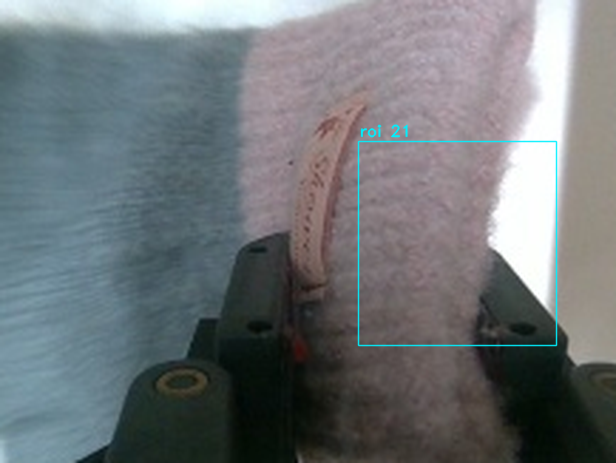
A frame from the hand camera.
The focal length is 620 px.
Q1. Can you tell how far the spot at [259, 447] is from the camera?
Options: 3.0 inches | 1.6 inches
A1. 3.0 inches

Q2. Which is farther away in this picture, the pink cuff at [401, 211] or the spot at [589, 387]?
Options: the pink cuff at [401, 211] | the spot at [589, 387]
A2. the pink cuff at [401, 211]

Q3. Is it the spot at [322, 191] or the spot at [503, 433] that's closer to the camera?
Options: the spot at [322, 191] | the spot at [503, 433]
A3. the spot at [503, 433]

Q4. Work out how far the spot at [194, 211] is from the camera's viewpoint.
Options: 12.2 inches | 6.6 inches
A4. 6.6 inches

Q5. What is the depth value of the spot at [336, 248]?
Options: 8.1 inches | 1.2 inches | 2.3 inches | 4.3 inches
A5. 4.3 inches

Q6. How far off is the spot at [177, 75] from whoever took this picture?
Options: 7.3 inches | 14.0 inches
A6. 7.3 inches

